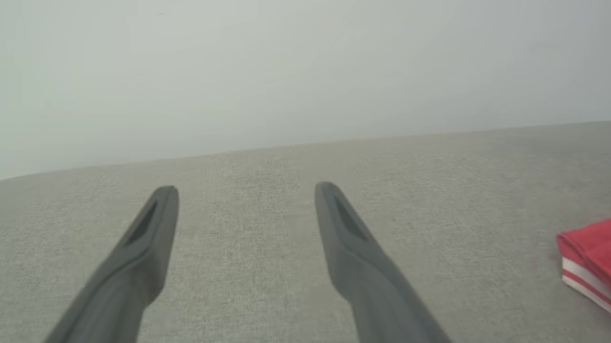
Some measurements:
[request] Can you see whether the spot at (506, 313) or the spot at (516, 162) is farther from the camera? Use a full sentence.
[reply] Comparing how far the spot at (506, 313) and the spot at (516, 162) are from the camera, the farther is the spot at (516, 162).
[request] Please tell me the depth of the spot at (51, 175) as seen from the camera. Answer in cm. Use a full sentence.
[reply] The distance between the lens and the spot at (51, 175) is 40.7 cm.
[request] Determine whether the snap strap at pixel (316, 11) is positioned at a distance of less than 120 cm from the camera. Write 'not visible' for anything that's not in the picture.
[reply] not visible
